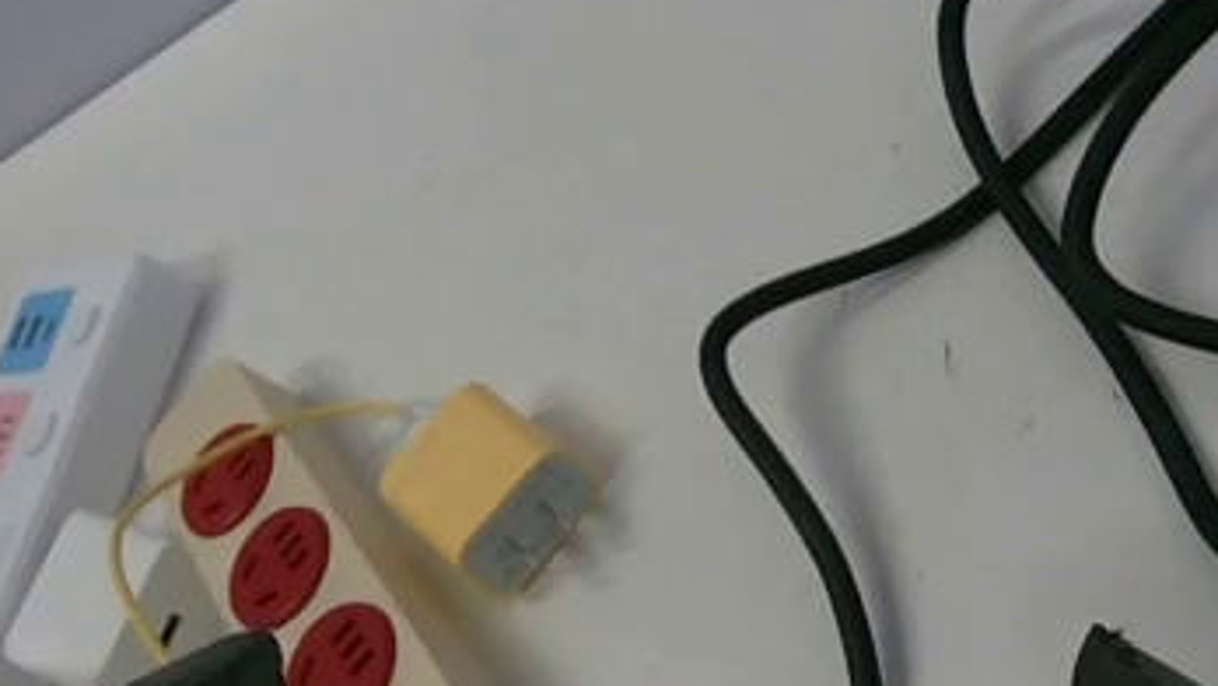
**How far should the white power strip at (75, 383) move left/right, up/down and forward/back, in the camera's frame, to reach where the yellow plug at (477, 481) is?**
15.9 cm to the right, then 3.5 cm down, then 11.7 cm back

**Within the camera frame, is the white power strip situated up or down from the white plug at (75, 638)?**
up

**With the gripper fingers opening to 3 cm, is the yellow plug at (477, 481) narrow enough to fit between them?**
no

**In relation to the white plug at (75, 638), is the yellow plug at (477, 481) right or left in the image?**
right

